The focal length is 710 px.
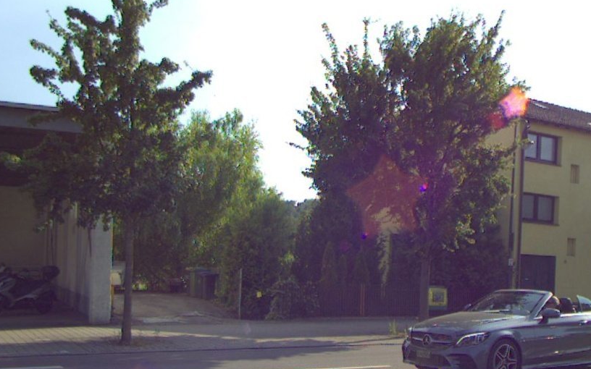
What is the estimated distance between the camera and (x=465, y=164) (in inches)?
776

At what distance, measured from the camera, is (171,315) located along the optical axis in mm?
18977

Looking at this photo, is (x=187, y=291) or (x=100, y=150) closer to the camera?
(x=100, y=150)

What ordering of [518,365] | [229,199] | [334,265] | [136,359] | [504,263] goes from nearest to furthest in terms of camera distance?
[518,365] → [136,359] → [334,265] → [504,263] → [229,199]

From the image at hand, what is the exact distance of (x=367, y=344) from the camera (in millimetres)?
14908

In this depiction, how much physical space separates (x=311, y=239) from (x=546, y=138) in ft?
32.5

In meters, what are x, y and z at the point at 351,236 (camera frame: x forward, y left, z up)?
(28.51, -2.24, -2.01)

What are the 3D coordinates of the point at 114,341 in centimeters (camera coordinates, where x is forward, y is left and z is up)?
(1410, 365, -304)

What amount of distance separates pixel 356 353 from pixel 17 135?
1316cm

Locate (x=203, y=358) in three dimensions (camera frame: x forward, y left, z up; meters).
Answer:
(11.81, 1.55, -2.83)

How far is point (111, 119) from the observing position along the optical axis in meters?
14.9

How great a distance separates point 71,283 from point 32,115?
8.45 m

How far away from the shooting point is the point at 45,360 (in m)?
11.3

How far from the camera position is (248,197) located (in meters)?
27.6

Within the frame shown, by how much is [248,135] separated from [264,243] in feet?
23.3

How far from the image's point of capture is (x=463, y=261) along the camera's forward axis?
83.7ft

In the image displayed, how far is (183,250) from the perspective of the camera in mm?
28566

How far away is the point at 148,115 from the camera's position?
1499 cm

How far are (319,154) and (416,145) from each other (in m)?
2.46

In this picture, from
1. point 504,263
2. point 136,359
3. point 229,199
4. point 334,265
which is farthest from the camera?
point 229,199

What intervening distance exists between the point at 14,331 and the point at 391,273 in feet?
43.4

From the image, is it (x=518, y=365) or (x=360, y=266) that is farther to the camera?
(x=360, y=266)

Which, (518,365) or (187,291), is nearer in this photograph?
(518,365)
